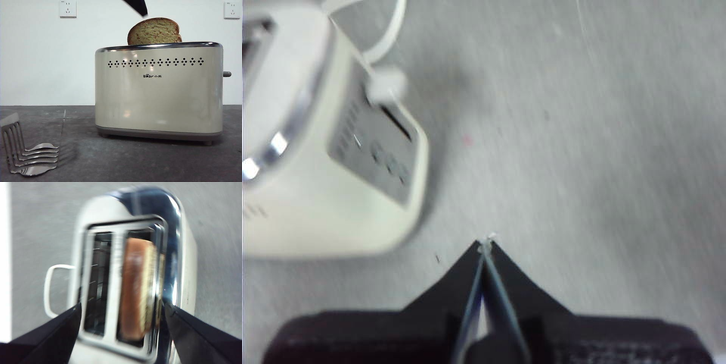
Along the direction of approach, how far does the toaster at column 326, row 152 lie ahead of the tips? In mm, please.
96 millimeters.
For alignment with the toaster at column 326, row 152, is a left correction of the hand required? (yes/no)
Yes.
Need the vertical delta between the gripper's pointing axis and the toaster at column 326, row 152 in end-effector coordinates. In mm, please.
Up by 11 millimeters.
